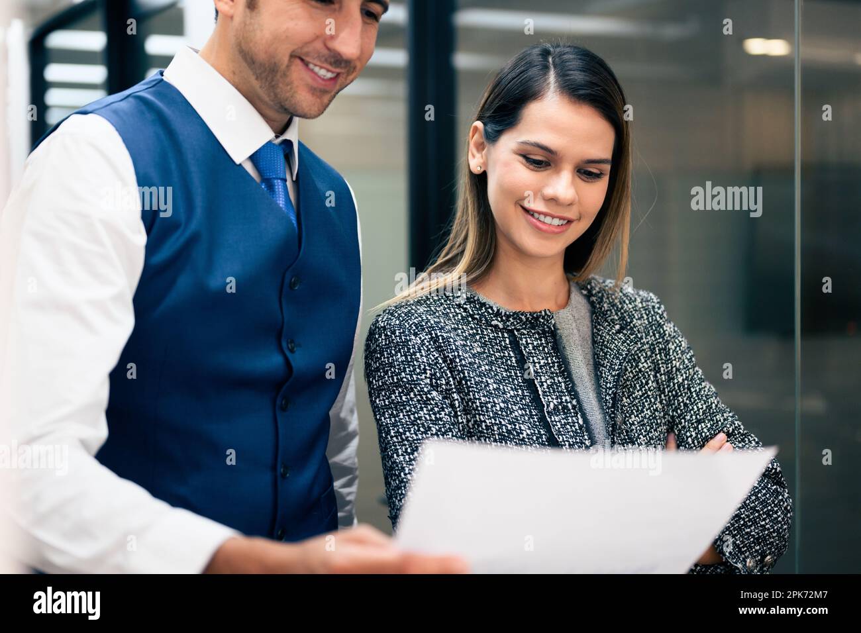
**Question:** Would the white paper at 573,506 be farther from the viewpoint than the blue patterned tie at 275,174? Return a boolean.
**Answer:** False

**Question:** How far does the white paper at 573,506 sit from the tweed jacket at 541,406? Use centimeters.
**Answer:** 39.7 cm.

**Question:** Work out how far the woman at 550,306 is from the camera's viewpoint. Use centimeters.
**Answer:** 142.7 cm.

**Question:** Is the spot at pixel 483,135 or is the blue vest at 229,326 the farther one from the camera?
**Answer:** The spot at pixel 483,135.

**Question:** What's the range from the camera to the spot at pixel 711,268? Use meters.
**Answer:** 1.771 m.

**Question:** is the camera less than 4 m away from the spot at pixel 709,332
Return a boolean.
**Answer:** True

